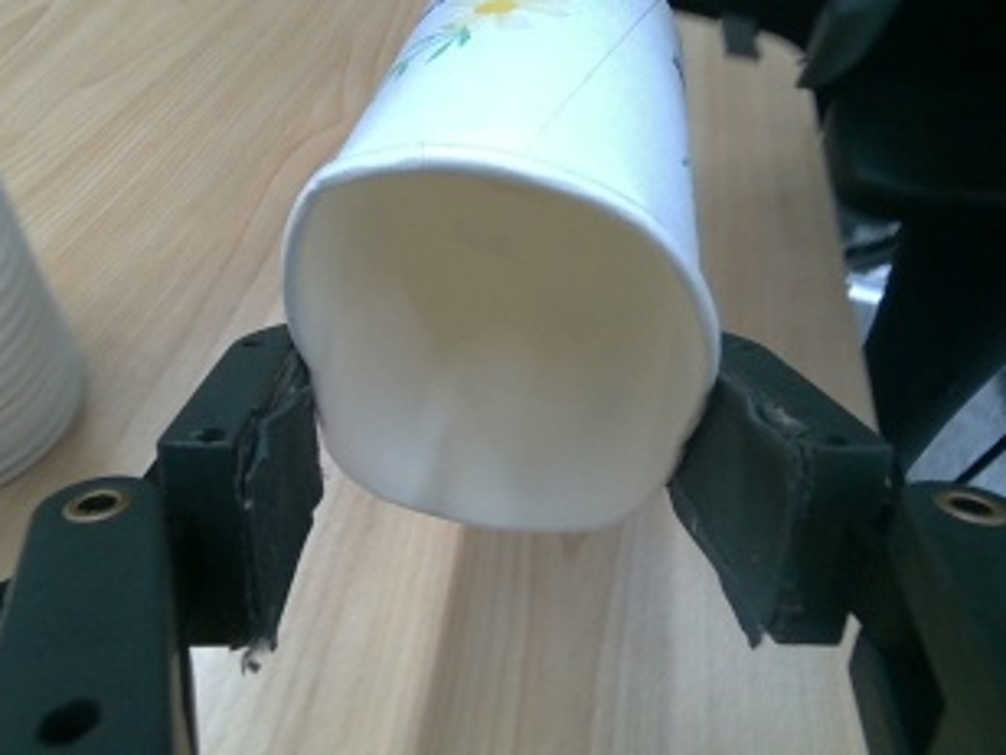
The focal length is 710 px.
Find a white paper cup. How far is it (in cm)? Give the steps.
Pixel: (501, 315)
Edges: (285, 263), (697, 263)
Span in the image = 697 - 285 = 412 px
True span ≈ 4.7 cm
Depth = focal length · true span / span in the image = 710 · 4.7 / 412 = 8.1 cm
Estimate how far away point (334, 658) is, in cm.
17.3
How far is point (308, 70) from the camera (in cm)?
33.2
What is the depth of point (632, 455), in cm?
9.4
